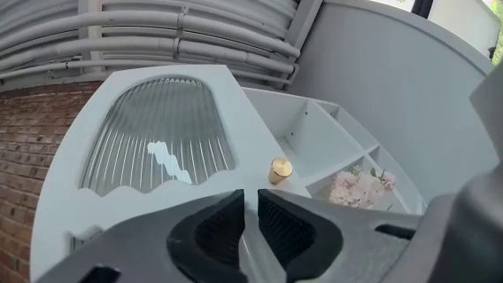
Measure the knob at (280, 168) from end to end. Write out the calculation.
Real size ~ 2.2 cm
Edge pixels: (280, 158), (280, 181)
Apparent size = 181 - 158 = 23 px
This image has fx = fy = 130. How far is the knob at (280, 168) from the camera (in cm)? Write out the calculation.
Distance from the camera = focal length * real size / apparent size = 130 * 2.2 / 23 = 12.4 cm
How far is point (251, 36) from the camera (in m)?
0.853
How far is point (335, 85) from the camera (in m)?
1.013
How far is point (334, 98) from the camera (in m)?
1.029
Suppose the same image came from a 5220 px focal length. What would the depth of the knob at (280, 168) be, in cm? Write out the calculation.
Distance from the camera = focal length * real size / apparent size = 5220 * 2.2 / 23 = 499.3 cm
